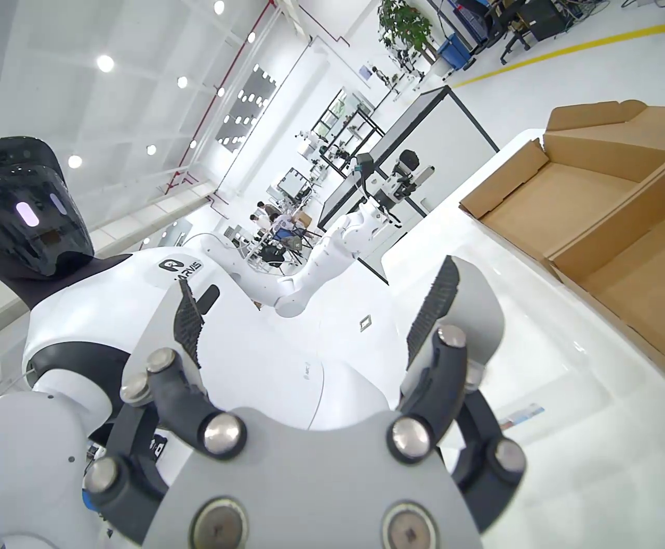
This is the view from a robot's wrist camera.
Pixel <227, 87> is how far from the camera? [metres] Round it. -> 5.3
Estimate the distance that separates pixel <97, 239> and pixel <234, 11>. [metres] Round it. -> 5.3
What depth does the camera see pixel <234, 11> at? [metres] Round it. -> 4.4
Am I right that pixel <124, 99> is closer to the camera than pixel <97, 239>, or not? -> yes
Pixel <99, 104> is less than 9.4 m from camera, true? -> yes
